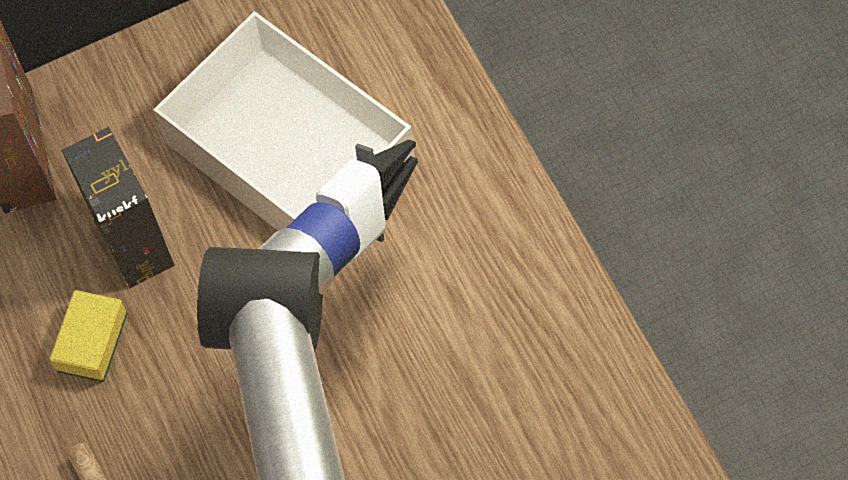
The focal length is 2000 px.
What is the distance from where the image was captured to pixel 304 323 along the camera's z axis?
1913 mm

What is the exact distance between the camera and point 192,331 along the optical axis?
7.555 feet

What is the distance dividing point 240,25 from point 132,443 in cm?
51.5

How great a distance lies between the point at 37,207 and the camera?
7.825ft

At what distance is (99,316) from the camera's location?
227.5 cm

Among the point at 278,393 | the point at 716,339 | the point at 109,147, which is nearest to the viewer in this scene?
the point at 278,393

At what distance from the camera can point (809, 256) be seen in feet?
10.396

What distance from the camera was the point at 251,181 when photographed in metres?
2.380

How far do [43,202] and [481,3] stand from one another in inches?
47.94

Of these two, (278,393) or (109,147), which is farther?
(109,147)

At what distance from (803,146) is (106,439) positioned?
1449mm

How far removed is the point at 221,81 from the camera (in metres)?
2.424

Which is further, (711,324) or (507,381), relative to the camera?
(711,324)

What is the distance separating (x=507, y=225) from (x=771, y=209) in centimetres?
98.4

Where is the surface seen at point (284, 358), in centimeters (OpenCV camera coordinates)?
(-13.0, 11.0, 186.3)

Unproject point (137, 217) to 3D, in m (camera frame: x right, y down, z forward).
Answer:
(-0.316, -0.025, 2.206)

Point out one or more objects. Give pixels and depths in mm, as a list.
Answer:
- box (119, 207): 2179 mm

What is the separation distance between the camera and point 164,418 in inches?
88.90
